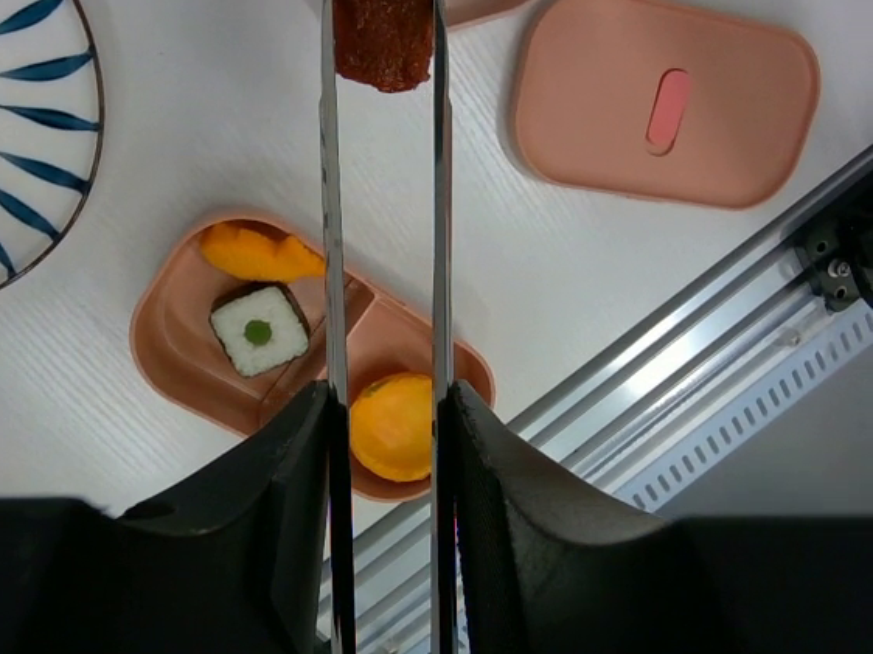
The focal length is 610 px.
### please estimate depth for the rice roll at x=260, y=328
Report lengths in m.
Roughly 0.307m from the viewpoint.

### Hey, how wide's the lid at x=650, y=98? Report lengths in m.
Something like 0.101m.

### What width must the gripper clear to close on the rice roll at x=260, y=328? Report lengths in m.
Around 0.042m, I'd say.

### Please compute the straight-line distance between the rice roll at x=260, y=328 and the lid at x=650, y=98. Report lengths in m.
About 0.247m.

